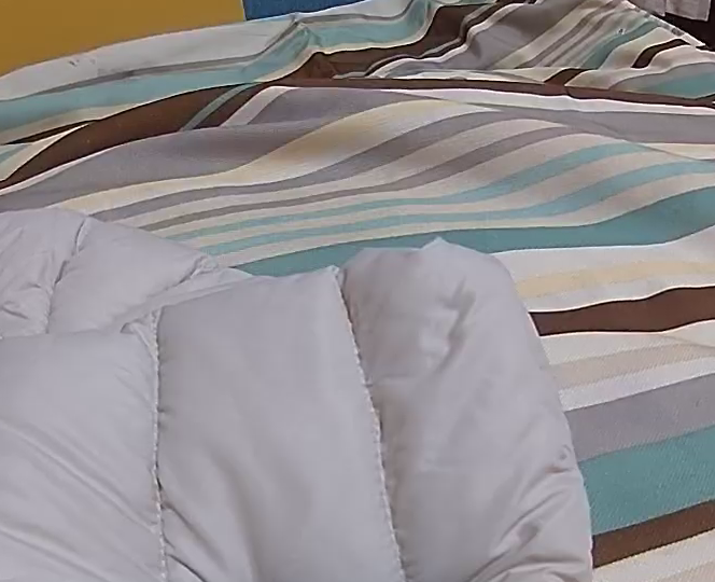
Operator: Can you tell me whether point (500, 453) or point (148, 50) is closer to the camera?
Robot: point (500, 453)
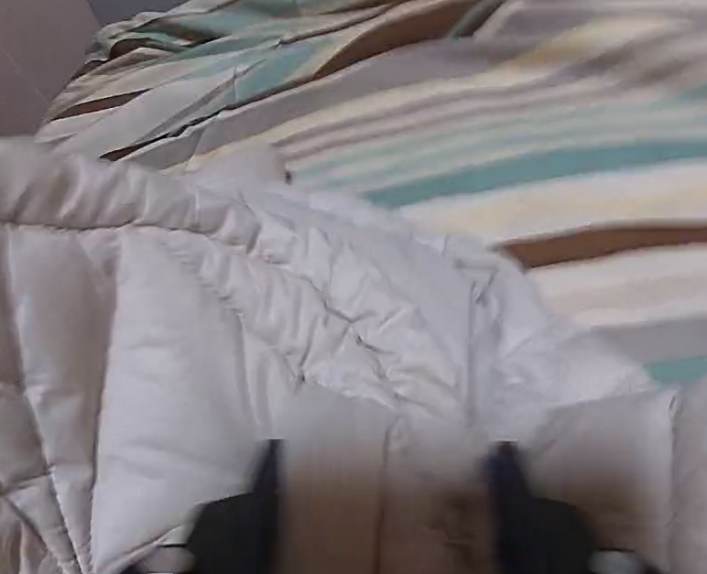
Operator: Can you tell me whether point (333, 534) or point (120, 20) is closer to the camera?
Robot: point (333, 534)
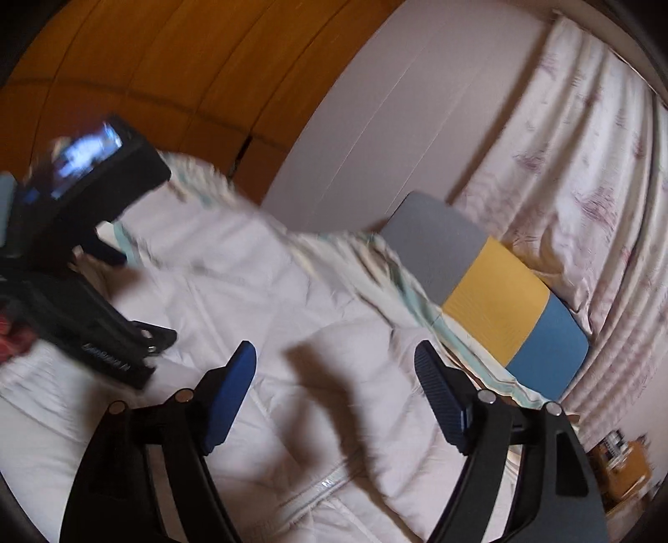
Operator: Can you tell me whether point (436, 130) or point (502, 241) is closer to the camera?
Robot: point (502, 241)
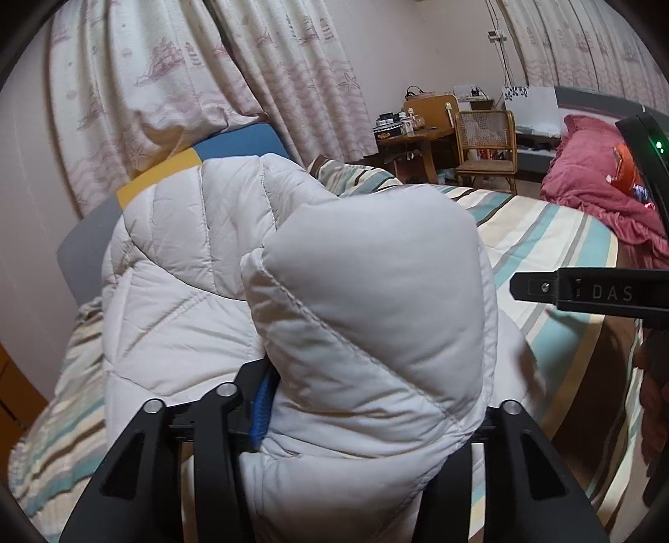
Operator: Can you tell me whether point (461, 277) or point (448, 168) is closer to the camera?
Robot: point (461, 277)
